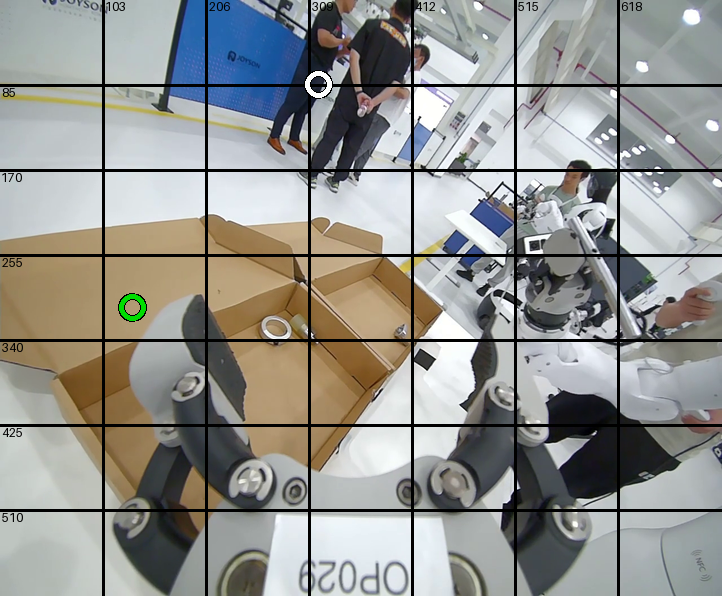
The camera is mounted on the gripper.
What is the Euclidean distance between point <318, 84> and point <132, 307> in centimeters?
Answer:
322.0
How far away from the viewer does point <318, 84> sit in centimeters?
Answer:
264.1
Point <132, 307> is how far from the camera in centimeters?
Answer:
29.8
